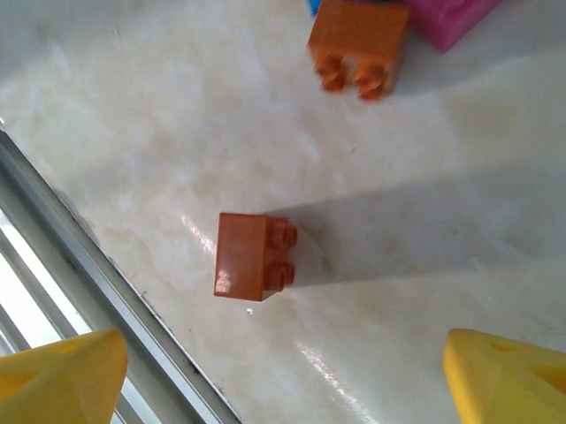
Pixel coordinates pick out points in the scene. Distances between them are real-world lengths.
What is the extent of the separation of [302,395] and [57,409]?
0.351ft

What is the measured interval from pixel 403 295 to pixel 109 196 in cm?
15.2

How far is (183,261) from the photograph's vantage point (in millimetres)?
168

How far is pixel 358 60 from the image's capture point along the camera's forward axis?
0.123 metres

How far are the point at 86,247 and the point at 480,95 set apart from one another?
0.669 feet

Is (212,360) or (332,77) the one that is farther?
(212,360)

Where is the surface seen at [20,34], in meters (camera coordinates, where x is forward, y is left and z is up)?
(0.202, 0.154, 0.106)

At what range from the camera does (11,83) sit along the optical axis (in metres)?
0.203

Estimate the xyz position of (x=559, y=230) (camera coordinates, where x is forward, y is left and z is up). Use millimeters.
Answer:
(128, -103, -5)

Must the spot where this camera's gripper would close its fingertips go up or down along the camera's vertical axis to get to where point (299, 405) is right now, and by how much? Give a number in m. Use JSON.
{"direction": "down", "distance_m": 0.047}

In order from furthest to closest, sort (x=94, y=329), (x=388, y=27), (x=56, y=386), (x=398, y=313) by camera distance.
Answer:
(x=94, y=329)
(x=398, y=313)
(x=388, y=27)
(x=56, y=386)

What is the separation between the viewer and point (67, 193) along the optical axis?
0.188 m

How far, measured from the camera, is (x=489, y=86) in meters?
0.136

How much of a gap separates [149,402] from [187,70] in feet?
0.549

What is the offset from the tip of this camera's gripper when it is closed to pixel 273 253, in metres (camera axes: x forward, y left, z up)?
(0.038, 0.004, 0.021)

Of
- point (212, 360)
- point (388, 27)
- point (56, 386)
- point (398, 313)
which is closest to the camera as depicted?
point (56, 386)

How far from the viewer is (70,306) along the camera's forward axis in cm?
18.8

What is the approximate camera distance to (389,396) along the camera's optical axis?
5.56 inches

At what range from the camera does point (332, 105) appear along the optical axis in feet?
0.500

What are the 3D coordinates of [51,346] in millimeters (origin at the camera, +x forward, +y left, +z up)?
(79, 53, -30)

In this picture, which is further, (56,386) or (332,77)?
(332,77)

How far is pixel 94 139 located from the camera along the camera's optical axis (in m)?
0.185

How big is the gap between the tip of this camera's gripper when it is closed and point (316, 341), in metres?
0.061

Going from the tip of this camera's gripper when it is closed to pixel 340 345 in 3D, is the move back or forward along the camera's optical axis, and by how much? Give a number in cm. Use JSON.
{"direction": "forward", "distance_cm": 5.4}

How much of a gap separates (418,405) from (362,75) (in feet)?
0.425

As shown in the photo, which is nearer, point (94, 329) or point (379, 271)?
point (379, 271)
